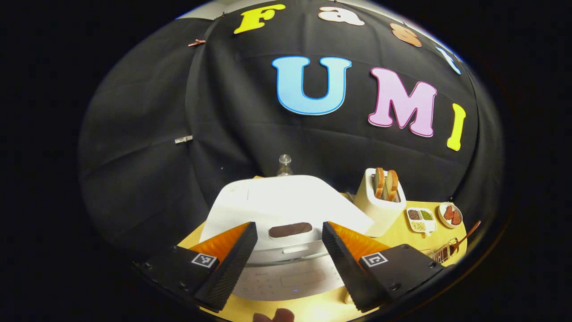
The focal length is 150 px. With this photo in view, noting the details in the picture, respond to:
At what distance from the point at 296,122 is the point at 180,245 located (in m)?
0.682

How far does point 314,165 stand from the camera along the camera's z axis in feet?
2.094

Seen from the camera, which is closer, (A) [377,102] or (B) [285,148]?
(A) [377,102]

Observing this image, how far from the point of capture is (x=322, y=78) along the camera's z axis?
469 millimetres

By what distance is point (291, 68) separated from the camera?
477mm

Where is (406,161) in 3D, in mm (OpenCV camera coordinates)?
(551, -11, 486)

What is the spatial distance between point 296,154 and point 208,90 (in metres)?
0.628

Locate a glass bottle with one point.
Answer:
(284, 164)

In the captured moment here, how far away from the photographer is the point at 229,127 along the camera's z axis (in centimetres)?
67.9

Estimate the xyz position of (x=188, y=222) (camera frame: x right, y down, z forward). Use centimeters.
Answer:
(-65.0, 43.9, 71.1)

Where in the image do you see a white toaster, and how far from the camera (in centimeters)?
[380, 205], 28.8 centimeters

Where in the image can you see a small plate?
(450,215)

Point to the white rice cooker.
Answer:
(286, 197)

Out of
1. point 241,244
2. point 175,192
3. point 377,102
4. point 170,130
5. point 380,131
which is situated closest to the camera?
point 241,244

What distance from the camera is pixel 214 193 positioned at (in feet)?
2.809

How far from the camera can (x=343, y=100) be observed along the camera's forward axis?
19.02 inches

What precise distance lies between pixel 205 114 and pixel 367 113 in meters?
0.806

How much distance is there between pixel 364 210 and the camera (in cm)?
32.4

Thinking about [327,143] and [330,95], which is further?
[327,143]

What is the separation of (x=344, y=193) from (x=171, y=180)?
3.066 feet

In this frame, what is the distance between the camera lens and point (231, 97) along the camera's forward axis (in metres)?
0.598
